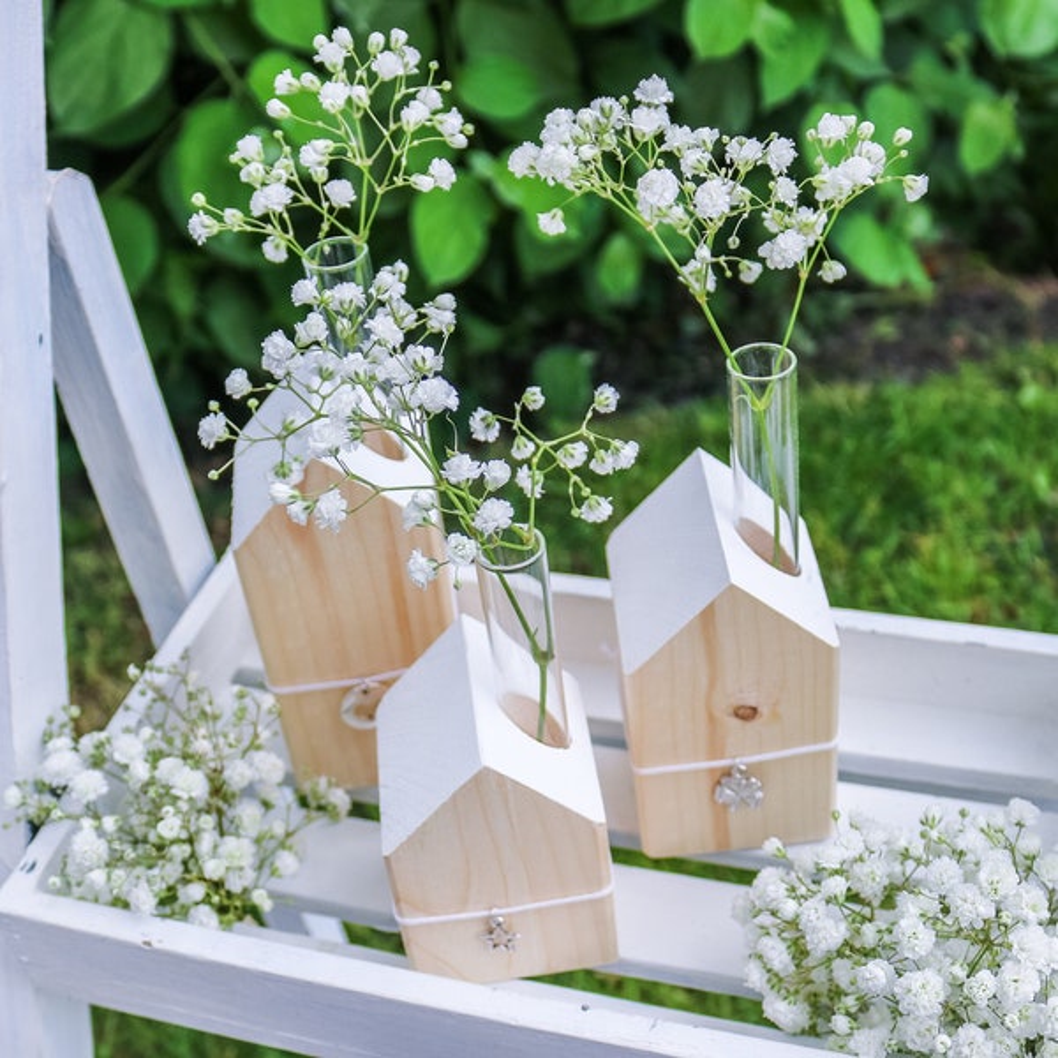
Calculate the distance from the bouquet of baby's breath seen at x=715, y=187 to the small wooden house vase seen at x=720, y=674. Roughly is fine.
It's about 16 cm.

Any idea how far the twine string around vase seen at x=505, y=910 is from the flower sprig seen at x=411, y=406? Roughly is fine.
Close to 17 cm.

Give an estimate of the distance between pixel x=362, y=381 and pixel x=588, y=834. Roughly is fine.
Close to 16 cm.

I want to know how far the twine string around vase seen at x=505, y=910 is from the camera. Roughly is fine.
78 cm from the camera.

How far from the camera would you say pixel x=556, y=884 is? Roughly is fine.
About 77 cm from the camera.

